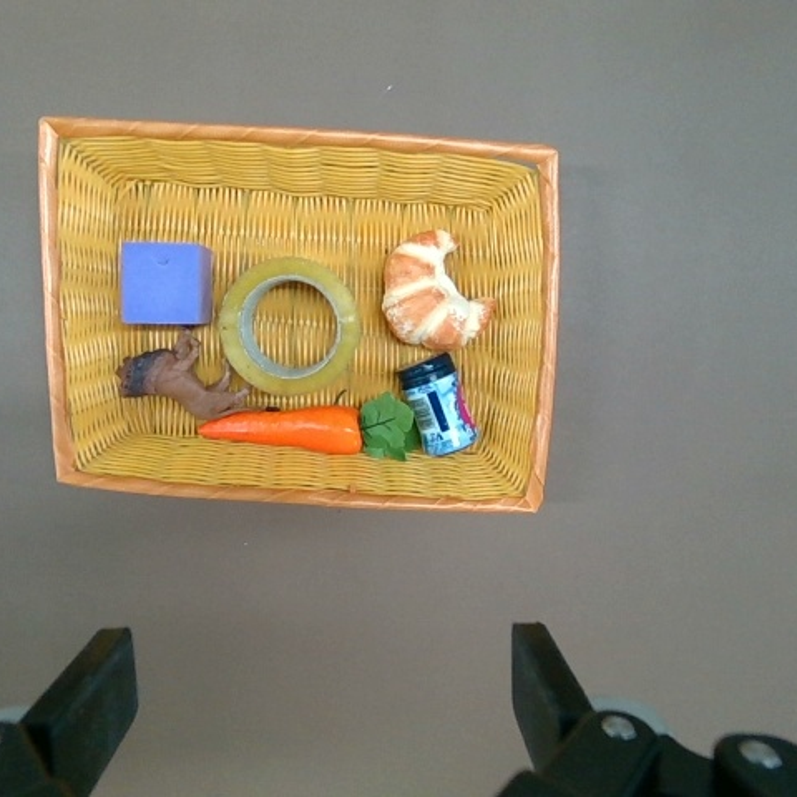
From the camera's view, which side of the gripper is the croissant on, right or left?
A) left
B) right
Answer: B
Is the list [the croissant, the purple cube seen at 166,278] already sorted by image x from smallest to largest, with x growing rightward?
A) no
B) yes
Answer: A
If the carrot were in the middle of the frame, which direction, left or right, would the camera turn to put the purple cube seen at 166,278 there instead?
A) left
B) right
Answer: A
